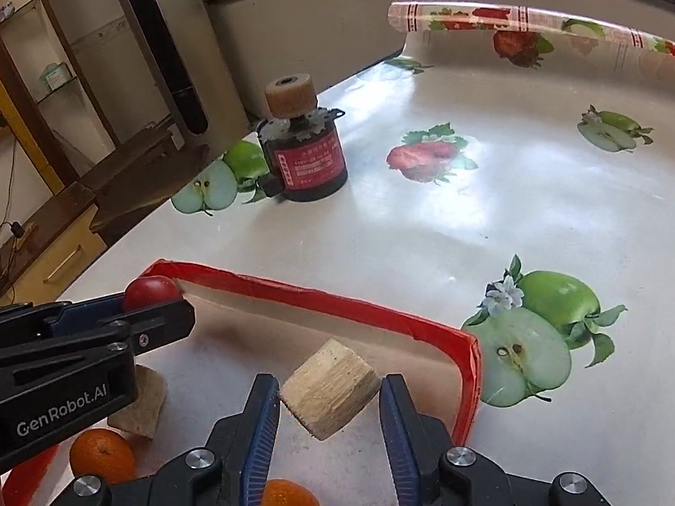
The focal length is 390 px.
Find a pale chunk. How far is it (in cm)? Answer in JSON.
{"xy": [332, 387], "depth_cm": 11.6}
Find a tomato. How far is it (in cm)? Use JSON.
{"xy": [147, 291], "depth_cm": 17.8}
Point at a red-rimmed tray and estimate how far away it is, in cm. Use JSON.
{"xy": [252, 325], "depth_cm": 21.8}
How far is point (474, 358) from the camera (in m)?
0.145
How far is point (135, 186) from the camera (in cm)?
105.4
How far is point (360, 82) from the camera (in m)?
0.394
